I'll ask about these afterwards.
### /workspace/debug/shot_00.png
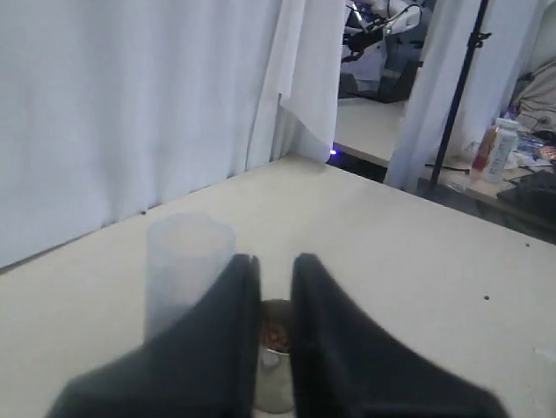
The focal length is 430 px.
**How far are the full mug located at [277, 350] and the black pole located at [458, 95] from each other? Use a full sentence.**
A string stretched from the full mug located at [277, 350] to the black pole located at [458, 95] would measure 91.0cm.

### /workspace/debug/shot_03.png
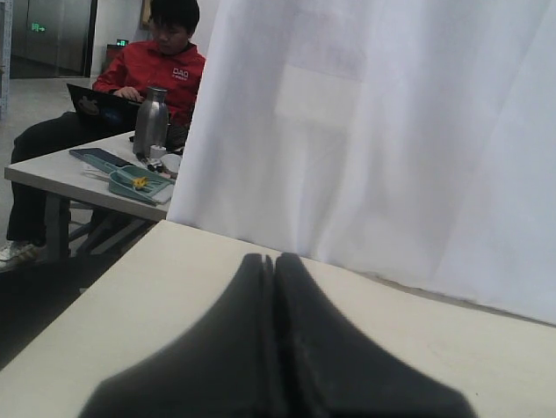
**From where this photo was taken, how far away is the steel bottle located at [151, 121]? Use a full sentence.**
From where the picture was taken, the steel bottle located at [151, 121] is about 98.1cm away.

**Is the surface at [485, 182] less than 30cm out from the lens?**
no

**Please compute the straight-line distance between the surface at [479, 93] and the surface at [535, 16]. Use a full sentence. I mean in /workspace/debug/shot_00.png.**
Taking depth into account, the surface at [479, 93] and the surface at [535, 16] are 30.8cm apart.

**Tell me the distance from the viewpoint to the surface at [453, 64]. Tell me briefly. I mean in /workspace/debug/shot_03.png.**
The surface at [453, 64] sits 56.0cm from the camera.

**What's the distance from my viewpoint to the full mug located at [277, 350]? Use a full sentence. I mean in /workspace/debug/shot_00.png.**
The full mug located at [277, 350] appears at a camera distance of 44.7cm.

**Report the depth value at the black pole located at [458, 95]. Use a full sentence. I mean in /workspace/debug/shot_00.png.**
Judging by eye, the black pole located at [458, 95] is 110.1cm from the camera.

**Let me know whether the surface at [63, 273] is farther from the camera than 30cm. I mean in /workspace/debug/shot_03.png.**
yes

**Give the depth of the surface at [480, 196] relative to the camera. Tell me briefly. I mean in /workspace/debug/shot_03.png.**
The scene depth at the surface at [480, 196] is 61.1cm.

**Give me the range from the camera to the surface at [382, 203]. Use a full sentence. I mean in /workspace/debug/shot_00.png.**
Along the camera's viewing axis, the surface at [382, 203] is 100.5cm out.

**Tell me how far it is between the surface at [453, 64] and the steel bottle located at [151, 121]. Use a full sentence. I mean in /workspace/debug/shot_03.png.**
The estimated distance from the steel bottle located at [151, 121] to the surface at [453, 64] is 66.7cm.

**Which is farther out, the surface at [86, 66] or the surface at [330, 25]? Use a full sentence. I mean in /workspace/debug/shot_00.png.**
From the camera's viewpoint, the farther of the surface at [86, 66] and the surface at [330, 25] is the surface at [330, 25].

